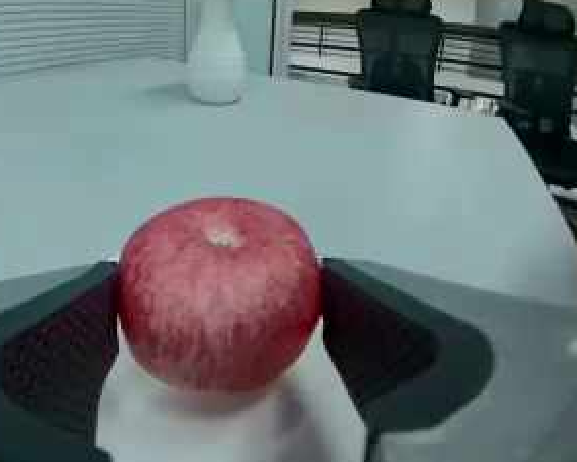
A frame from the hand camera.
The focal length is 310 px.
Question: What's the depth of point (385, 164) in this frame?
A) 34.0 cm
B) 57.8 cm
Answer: A)

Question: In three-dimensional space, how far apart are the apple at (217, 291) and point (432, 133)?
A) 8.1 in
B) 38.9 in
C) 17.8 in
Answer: C)

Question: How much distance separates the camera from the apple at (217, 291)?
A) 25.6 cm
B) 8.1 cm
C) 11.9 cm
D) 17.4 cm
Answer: B)

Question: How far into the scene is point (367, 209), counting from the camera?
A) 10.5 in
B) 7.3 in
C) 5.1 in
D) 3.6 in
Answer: A)

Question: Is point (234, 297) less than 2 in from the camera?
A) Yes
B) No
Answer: B)

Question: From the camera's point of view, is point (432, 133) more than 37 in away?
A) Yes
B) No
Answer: B)

